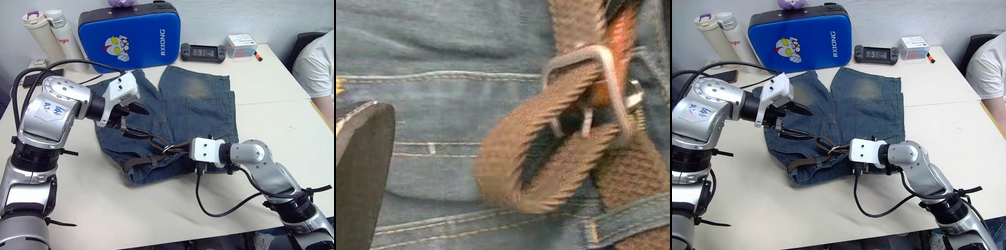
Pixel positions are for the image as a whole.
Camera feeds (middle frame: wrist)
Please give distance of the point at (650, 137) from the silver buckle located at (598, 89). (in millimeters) 34 mm
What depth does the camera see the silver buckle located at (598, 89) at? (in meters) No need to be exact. 0.20 m
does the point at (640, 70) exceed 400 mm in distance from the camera no
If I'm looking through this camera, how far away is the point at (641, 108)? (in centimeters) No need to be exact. 20 cm
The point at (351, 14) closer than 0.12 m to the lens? no
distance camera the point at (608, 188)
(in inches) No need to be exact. 8 in
